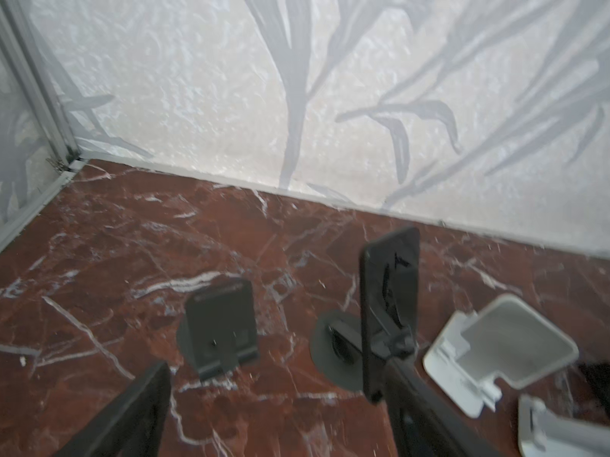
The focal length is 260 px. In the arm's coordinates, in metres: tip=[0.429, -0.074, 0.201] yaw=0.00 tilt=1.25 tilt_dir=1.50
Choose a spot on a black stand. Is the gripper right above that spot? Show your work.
Black stand: pixel (216, 332)
Where the gripper would land: (238, 443)
Offset right in the picture ≈ -0.031 m
Offset up in the picture ≈ 0.066 m
Picture right, in the arm's axes = (cos(yaw), sin(yaw)) = (cos(0.00), sin(0.00)) = (1.000, 0.000)
Picture up, in the arm's axes = (-sin(yaw), cos(yaw)) = (0.000, 1.000)
Move = offset right × picture right + offset up × picture up = -0.031 × (1.000, 0.000) + 0.066 × (0.000, 1.000) = (-0.031, 0.066) m
Target = tip + move = (0.429, -0.074) + (-0.031, 0.066) = (0.398, -0.008) m
Distance to move = √((-0.031)² + 0.066²) = 0.073 m
Lined up (within 0.02 m)? 0.073 ≥ 0.02, so no
